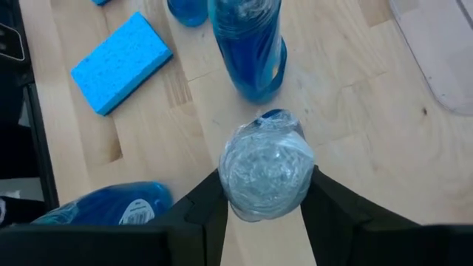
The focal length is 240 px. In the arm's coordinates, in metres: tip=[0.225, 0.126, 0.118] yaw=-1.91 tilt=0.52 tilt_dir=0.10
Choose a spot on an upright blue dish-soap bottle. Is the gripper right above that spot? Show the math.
Upright blue dish-soap bottle: at (266, 171)
Spot straight below the gripper: (260, 174)
Gap right in the picture ≈ 0.005 m
Gap up in the picture ≈ 0.003 m
Picture right, in the arm's axes = (cos(yaw), sin(yaw)) = (cos(-1.91), sin(-1.91)) = (-0.333, -0.943)
Picture up, in the arm's axes = (-sin(yaw), cos(yaw)) = (0.943, -0.333)
Move = gap right × picture right + gap up × picture up = 0.005 × (-0.333, -0.943) + 0.003 × (0.943, -0.333) = (0.001, -0.006) m
New position = tip + move = (0.225, 0.126) + (0.001, -0.006) = (0.226, 0.120) m
Distance to move = √(0.001² + (-0.006)²) = 0.006 m
Lined up (within 0.02 m)? 0.006 < 0.02, so yes
